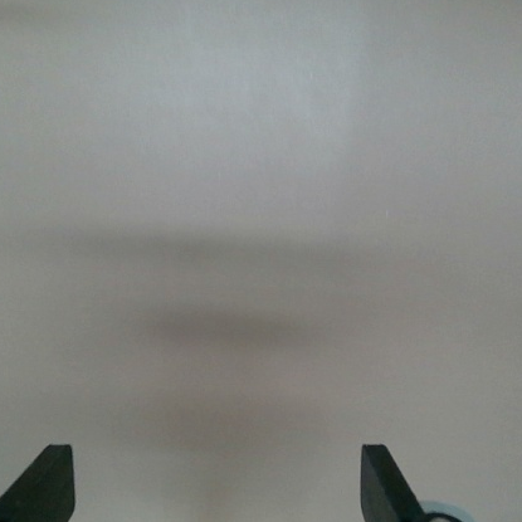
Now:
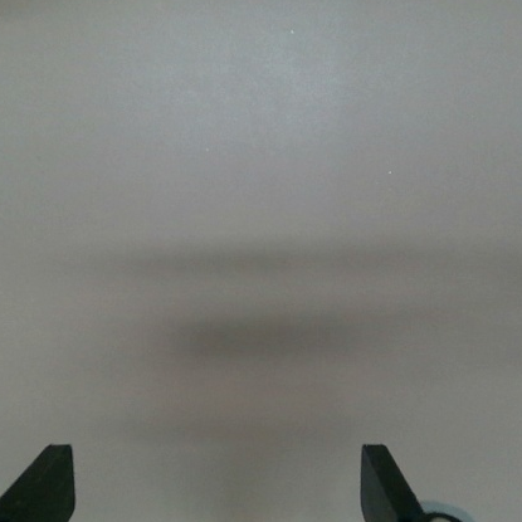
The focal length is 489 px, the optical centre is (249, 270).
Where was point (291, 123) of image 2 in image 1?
[299, 164]
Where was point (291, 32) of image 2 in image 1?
[308, 81]
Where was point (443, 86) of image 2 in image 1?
[440, 145]
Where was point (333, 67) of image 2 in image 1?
[344, 117]
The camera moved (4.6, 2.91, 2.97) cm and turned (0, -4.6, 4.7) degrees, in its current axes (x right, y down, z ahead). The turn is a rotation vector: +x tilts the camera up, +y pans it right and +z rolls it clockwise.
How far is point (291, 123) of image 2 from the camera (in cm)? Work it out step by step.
Same point in image 1: (299, 164)
Lens distortion: small
Without the rotation = (299, 164) rotated by (0, 4.6, -4.7) degrees = (330, 157)
Shift in x = 330 - 291 = 39 px
Pixels from centre = 330 - 249 = 81 px
Depth = (focal length × move right - pixels from centre × move ahead) / shift = (489 × 4.6 - 81 × 2.97) / 39 = (2249.4 - 240.57) / 39 = 2008.83 / 39 = 51.5 cm
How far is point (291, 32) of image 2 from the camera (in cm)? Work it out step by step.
Same point in image 1: (308, 81)
Lens distortion: small
Without the rotation = (308, 81) rotated by (0, 4.6, -4.7) degrees = (332, 73)
Shift in x = 332 - 291 = 41 px
Pixels from centre = 332 - 249 = 83 px
Depth = (focal length × move right - pixels from centre × move ahead) / shift = (489 × 4.6 - 83 × 2.97) / 41 = (2249.4 - 246.51) / 41 = 2002.89 / 41 = 48.9 cm
